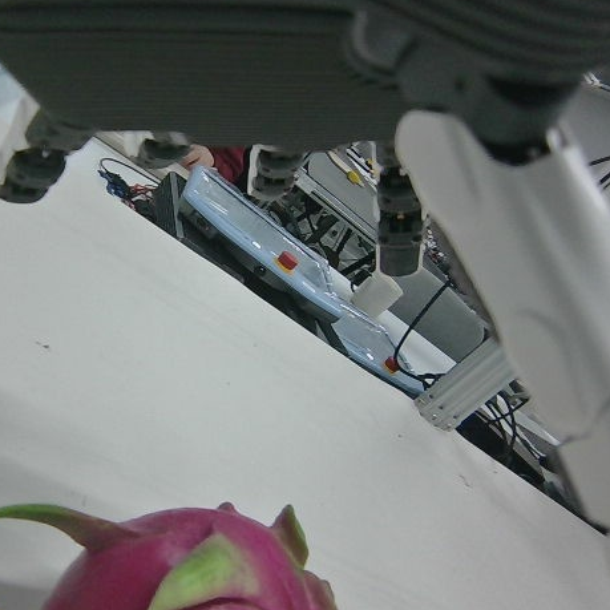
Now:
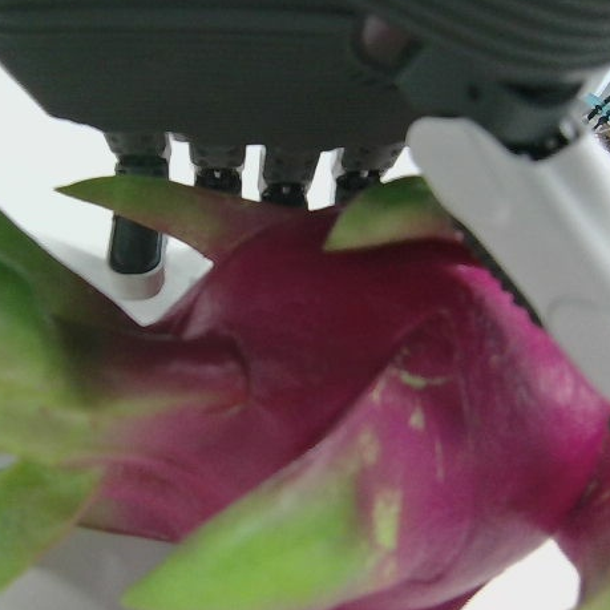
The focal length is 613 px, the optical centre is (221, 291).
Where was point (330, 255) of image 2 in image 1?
[151, 597]
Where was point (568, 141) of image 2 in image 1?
on the gripper
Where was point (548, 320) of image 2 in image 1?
on the gripper
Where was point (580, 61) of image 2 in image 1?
on the gripper
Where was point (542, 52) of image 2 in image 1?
on the gripper
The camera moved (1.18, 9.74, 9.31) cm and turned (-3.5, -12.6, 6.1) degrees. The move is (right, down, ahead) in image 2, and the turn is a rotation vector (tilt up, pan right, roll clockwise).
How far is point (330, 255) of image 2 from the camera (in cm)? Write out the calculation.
In image 1: (151, 597)
Lens distortion: small
Without the rotation = (151, 597) rotated by (3.5, 12.6, -6.1) degrees = (316, 551)
Shift in y = 551 − 255 = 296 px
Pixels from centre = 551 − 291 = 260 px
Depth = (focal length × move down − pixels from centre × move ahead) / shift = (613 × 9.74 − 260 × 9.31) / 296 = (5970.62 − 2420.6) / 296 = 3550.02 / 296 = 12.0 cm
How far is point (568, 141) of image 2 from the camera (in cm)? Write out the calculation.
In image 1: it moves with the camera, so can't triangulate
Estimated depth ≈ 7.4 cm
